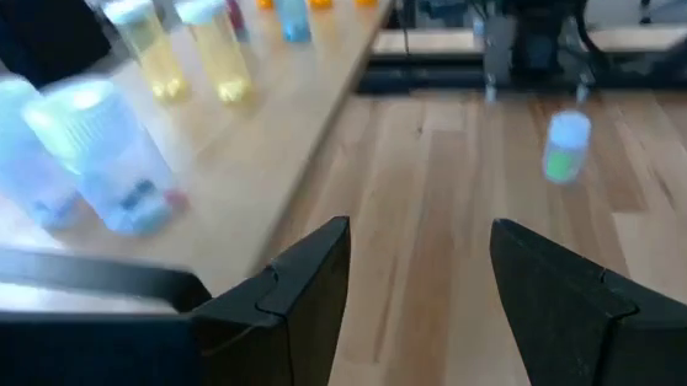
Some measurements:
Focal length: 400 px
Question: In the approach direction, what's the distance between the fingertips and the cap at (x=198, y=5)?
Answer: roughly 14.2 cm

Question: Relative to my fingertips, how far to the side is the cap at (x=198, y=5)?
Answer: left: 11.8 cm

